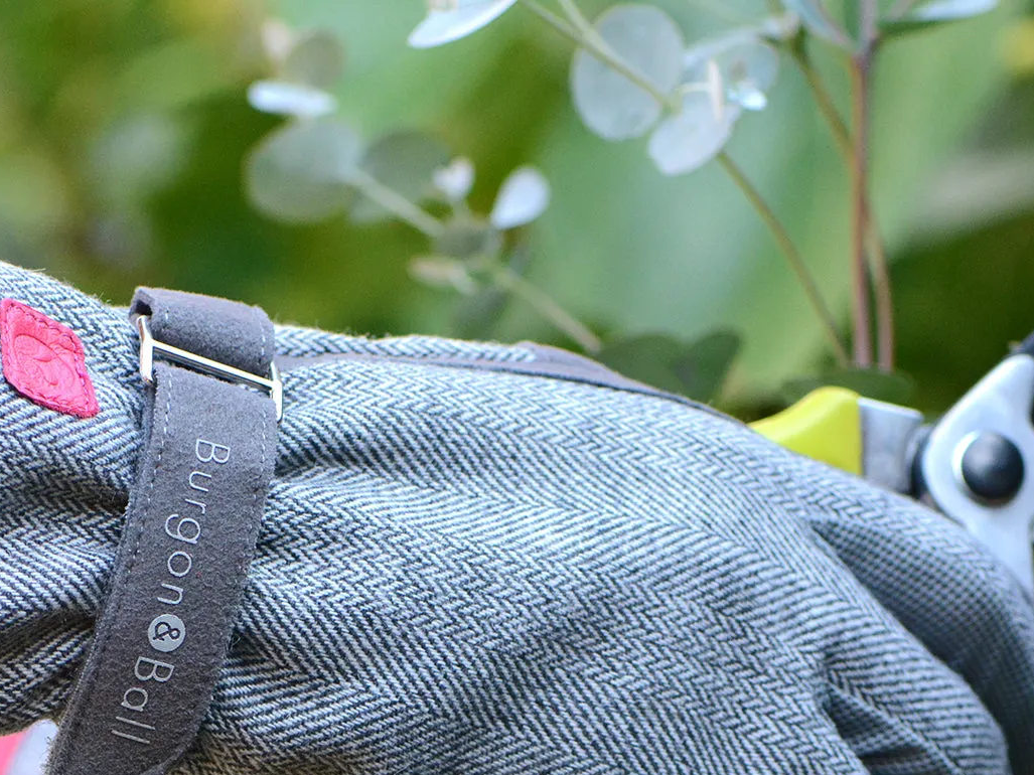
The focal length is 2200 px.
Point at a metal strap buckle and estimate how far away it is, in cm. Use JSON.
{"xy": [201, 364], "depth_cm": 39.5}
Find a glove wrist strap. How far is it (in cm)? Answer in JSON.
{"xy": [175, 551], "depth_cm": 37.9}
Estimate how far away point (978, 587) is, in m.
0.434
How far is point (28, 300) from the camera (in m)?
0.394
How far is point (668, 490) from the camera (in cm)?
41.5
